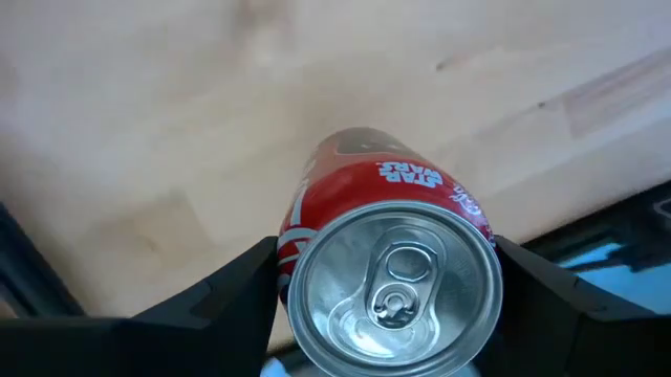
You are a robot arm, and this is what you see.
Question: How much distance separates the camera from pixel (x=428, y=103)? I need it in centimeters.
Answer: 22.5 centimeters

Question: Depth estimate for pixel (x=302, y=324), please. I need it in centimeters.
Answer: 8.3 centimeters

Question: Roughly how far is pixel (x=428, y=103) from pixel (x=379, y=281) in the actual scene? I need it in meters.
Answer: 0.171 meters

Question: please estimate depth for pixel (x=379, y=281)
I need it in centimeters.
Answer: 8.2 centimeters

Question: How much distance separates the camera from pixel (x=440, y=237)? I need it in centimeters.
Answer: 8.0 centimeters

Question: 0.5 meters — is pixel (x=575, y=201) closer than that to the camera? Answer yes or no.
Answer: yes

